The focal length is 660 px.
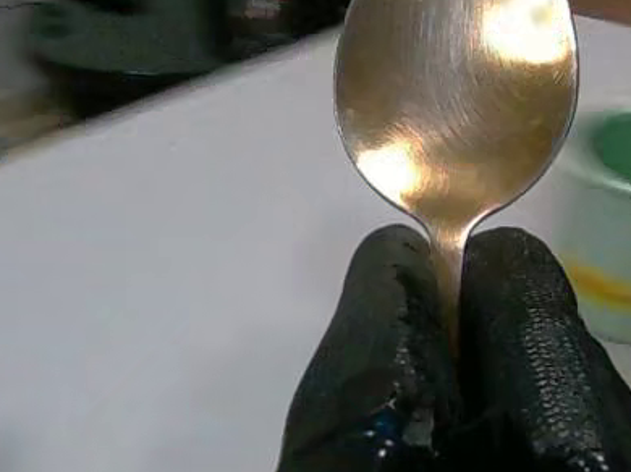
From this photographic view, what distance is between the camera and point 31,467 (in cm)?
26.4

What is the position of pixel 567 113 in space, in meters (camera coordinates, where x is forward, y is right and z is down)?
(0.105, 0.042, -0.020)

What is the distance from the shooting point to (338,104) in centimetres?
11.6

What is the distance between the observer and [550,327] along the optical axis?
0.067m

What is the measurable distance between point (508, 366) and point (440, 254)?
42mm

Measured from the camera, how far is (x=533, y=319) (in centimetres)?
6.9

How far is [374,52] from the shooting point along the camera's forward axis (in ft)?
0.368

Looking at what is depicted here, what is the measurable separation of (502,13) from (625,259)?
19.9 centimetres

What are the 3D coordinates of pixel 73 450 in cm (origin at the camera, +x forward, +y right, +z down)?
(26.9, -9.2, 8.2)

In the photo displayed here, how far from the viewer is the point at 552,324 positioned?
0.221ft

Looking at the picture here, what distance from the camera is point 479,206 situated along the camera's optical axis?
0.349 ft

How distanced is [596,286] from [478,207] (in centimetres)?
20.8

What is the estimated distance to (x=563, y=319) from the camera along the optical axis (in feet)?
0.225

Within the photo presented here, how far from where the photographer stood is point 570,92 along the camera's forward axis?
10.4 centimetres

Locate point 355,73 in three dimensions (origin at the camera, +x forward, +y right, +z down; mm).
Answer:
(113, 7, -28)
